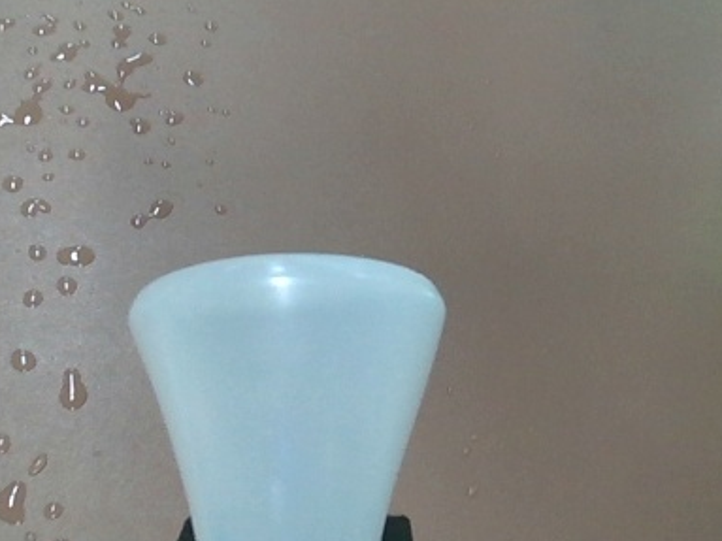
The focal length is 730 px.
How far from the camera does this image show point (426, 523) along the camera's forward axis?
0.345 metres

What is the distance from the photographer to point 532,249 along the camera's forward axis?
425 mm

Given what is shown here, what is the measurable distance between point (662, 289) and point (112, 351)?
31.3 centimetres

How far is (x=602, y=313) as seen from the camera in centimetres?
41.8

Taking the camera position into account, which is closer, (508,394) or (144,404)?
(144,404)

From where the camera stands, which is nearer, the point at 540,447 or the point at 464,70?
the point at 540,447

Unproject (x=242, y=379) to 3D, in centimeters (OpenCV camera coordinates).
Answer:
(-2.2, 2.0, 13.4)

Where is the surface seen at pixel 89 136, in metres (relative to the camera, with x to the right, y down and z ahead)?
(-0.145, -0.071, 0.387)

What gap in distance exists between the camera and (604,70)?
0.501 m

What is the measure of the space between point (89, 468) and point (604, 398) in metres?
0.264

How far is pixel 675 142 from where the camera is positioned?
0.489 metres

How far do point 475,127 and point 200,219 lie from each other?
0.181 m

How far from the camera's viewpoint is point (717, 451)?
398mm

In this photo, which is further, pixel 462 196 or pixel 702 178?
pixel 702 178

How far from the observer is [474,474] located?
0.360m

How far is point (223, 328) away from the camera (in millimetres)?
136

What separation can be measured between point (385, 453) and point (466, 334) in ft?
0.843

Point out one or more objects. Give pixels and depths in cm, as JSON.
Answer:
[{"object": "sauce bottle", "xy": [287, 455], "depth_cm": 13.1}]
